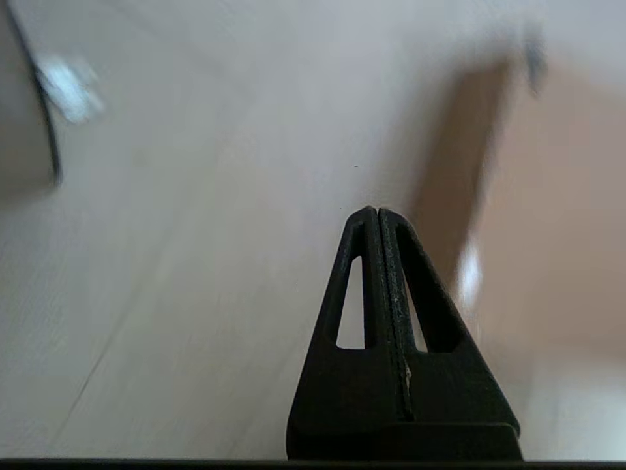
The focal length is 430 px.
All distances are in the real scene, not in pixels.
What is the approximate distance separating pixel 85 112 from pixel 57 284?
8.13 inches

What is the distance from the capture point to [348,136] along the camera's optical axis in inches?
20.60

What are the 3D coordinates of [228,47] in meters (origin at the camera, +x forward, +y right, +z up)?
(0.486, -0.095, 0.211)

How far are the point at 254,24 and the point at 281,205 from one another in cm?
21.0

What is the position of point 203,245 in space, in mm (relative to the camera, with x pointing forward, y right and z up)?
(540, -136, -13)

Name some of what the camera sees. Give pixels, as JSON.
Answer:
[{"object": "shoebox", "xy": [587, 215]}]

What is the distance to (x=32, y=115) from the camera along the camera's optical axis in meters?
0.463

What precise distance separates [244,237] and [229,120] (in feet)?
0.472

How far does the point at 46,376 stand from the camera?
21.49 inches

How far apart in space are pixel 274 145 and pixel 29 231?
29.8cm

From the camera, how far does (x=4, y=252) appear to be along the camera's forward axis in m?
0.506

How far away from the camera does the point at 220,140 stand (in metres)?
0.510

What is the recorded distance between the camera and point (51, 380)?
54.9cm

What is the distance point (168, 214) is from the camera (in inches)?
20.61

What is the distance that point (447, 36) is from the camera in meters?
0.506
